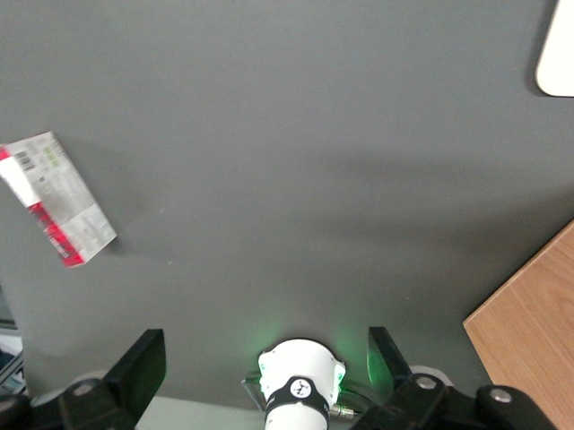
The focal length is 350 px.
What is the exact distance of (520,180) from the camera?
540mm

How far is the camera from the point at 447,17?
0.457 m

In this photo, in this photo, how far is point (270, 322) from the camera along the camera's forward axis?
28.36 inches

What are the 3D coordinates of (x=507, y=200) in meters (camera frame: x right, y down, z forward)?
(0.350, -0.031, 0.556)

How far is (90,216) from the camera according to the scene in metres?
0.617

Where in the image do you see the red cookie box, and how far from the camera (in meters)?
(56,198), 0.561 meters

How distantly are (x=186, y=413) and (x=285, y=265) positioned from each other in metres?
0.532

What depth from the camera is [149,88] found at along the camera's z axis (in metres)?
0.537

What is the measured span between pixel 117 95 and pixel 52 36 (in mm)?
118

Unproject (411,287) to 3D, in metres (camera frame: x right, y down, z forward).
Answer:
(0.227, 0.126, 0.648)

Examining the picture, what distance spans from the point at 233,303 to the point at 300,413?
239 millimetres

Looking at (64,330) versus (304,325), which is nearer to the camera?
(304,325)

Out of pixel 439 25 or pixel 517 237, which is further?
pixel 517 237

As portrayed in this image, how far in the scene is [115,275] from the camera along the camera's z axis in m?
0.710

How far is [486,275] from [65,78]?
78.0 centimetres

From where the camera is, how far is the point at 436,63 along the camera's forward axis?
48.2cm

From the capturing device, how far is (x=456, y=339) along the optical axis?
27.16 inches

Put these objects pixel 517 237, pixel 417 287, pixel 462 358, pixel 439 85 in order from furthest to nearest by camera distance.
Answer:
pixel 462 358 > pixel 417 287 > pixel 517 237 > pixel 439 85
